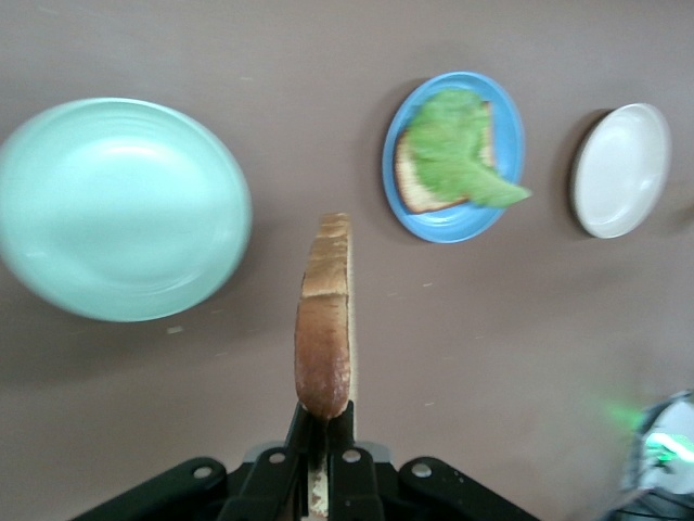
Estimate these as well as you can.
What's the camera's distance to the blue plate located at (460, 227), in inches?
21.4 in.
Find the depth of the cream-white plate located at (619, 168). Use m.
0.651 m.
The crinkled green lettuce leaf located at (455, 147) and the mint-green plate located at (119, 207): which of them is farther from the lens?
The crinkled green lettuce leaf.
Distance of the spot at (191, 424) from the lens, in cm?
47.9 cm.
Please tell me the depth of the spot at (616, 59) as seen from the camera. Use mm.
593 mm.
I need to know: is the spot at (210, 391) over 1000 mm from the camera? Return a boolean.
False
